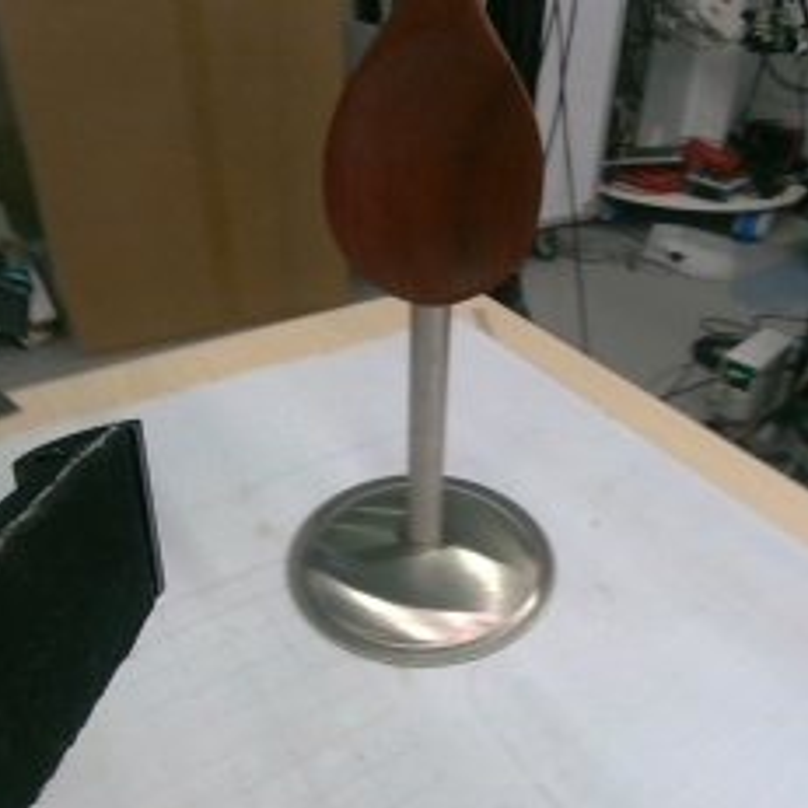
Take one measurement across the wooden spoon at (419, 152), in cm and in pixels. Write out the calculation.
Real span ≈ 7.0 cm
Edges: (327, 152), (540, 152)
Span in pixels = 540 - 327 = 213 px
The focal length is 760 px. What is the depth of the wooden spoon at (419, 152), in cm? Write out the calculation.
Depth = focal length × real span / span in pixels = 760 × 7.0 / 213 = 25.0 cm
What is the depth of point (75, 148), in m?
1.67
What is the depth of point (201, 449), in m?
0.51
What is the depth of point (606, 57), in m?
2.29
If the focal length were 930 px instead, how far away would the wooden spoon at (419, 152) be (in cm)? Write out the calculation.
Depth = focal length × real span / span in pixels = 930 × 7.0 / 213 = 30.6 cm
